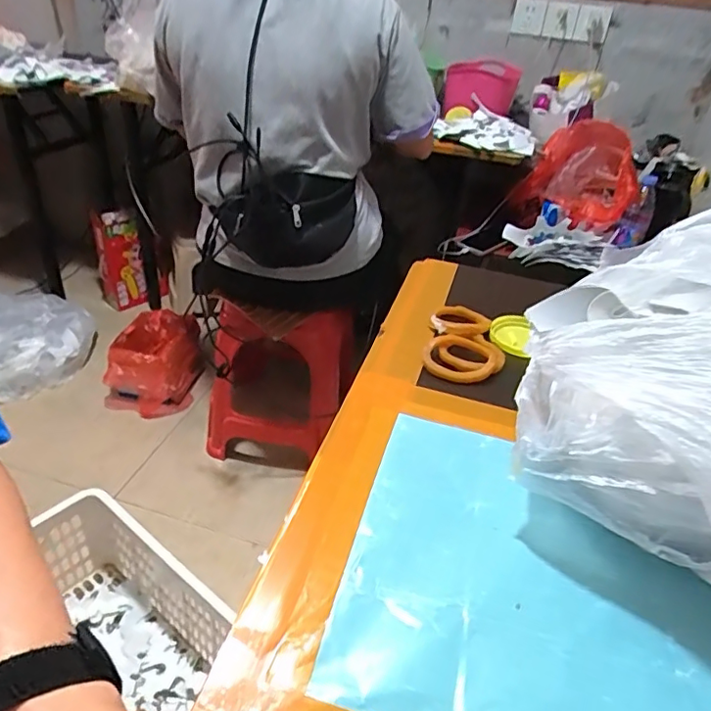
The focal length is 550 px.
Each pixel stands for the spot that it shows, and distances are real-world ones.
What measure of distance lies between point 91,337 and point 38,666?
1637mm

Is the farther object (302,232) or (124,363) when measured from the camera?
(124,363)

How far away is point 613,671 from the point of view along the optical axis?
0.288m

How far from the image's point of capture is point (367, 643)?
0.289 meters

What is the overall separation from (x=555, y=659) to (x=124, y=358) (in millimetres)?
1358

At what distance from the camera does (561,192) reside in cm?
137.8

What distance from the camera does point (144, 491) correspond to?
1.355 m

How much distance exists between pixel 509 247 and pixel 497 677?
1.119m

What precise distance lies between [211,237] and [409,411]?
74.0 cm

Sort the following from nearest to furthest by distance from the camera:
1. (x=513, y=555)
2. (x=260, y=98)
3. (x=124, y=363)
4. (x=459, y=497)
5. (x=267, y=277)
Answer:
(x=513, y=555) → (x=459, y=497) → (x=260, y=98) → (x=267, y=277) → (x=124, y=363)

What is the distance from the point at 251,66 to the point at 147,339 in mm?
940

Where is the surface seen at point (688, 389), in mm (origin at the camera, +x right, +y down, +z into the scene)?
(174, 18, 287)

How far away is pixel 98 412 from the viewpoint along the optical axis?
60.00 inches

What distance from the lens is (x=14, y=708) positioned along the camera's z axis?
0.206 meters

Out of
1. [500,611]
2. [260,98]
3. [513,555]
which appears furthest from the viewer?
[260,98]

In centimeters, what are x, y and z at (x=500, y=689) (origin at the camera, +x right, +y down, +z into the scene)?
(7.2, 16.6, 27.4)

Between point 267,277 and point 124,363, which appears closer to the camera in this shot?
point 267,277

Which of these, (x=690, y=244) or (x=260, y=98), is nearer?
(x=690, y=244)

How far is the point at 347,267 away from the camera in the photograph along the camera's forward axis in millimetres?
1106

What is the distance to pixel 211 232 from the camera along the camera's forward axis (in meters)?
1.065

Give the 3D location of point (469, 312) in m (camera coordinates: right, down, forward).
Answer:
(0.120, -0.045, 0.577)

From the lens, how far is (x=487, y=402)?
0.468 metres

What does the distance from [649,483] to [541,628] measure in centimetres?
9.9
